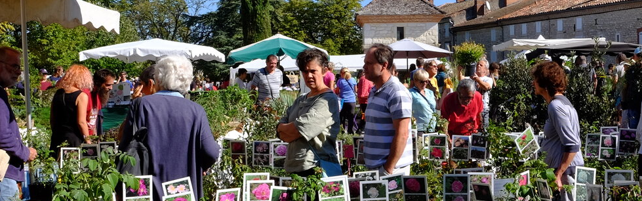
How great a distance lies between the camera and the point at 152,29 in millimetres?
62117

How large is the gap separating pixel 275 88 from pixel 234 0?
39.8 m

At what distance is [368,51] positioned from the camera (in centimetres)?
438

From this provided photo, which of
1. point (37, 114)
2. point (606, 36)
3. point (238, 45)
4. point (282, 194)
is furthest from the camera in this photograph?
point (238, 45)

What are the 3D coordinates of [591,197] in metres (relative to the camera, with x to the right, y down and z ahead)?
(1.17, 0.42, 3.45)

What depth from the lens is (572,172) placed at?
470 centimetres

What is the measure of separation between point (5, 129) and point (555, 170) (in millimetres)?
2964

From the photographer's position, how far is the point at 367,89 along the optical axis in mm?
10992

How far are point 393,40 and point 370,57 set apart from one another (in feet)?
169

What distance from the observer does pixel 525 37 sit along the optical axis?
49072 mm

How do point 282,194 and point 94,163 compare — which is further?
point 282,194

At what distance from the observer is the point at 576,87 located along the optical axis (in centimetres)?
1058

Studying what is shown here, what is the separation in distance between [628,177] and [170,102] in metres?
2.50

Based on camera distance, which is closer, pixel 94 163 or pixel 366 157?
pixel 94 163

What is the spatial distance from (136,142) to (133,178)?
43.2 inches

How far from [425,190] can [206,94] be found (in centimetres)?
774

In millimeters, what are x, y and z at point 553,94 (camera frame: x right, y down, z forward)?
(1364, -33, 4712)

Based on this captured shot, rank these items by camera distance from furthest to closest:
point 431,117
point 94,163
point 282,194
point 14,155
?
point 431,117
point 14,155
point 282,194
point 94,163

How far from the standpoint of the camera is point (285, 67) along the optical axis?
1074 inches

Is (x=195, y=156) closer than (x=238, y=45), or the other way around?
(x=195, y=156)

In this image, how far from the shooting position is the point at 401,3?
57528 millimetres

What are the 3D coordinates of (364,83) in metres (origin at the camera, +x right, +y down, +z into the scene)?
(0.61, -0.24, 11.22)

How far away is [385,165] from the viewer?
4425mm
